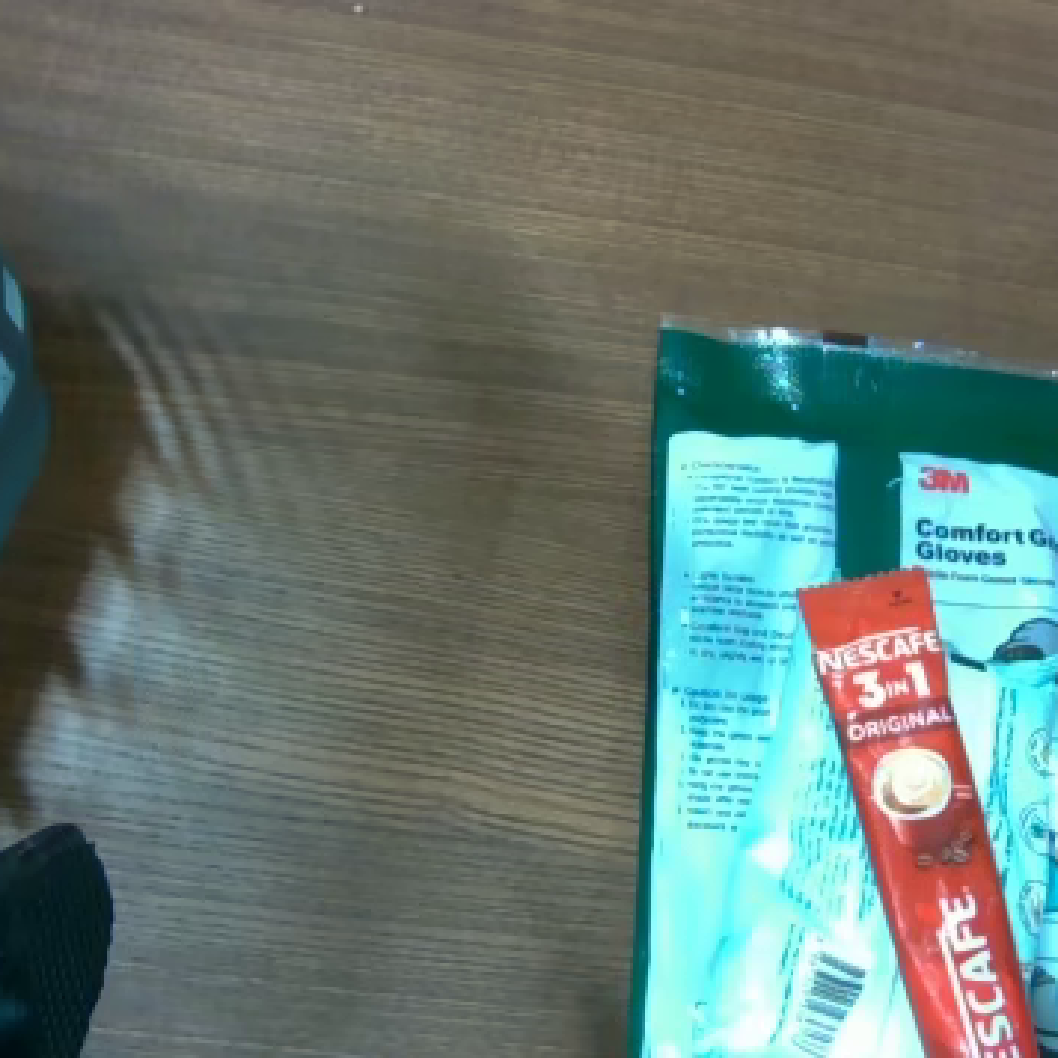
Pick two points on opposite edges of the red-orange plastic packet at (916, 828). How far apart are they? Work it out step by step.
Real span ≈ 2.7 cm
Edge pixels: (869, 840), (982, 812)
Apparent span = √((982 - 869)² + (840 - 812)²) = 116 px
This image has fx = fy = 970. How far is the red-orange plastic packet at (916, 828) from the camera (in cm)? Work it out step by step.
Distance from the camera = focal length × real span / apparent span = 970 × 2.7 / 116 = 22.6 cm
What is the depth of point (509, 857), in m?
0.260
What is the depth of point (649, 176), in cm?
33.9
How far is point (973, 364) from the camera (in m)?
0.327
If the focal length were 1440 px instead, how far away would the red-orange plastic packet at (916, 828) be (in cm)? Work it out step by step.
Distance from the camera = focal length × real span / apparent span = 1440 × 2.7 / 116 = 33.5 cm
